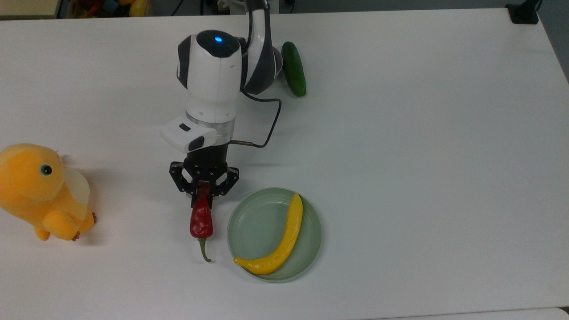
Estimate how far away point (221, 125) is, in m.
0.679
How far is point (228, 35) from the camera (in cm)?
64.4
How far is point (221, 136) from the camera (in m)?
0.695
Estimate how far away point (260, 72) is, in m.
0.729
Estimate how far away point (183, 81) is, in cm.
69.4
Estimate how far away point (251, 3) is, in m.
0.717
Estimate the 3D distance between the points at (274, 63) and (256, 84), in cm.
5.1
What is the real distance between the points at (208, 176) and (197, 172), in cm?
2.7
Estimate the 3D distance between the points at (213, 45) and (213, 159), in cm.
21.0
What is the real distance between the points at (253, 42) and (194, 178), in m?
0.280
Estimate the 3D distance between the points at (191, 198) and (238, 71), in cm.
30.0
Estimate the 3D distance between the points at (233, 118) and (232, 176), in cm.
13.8
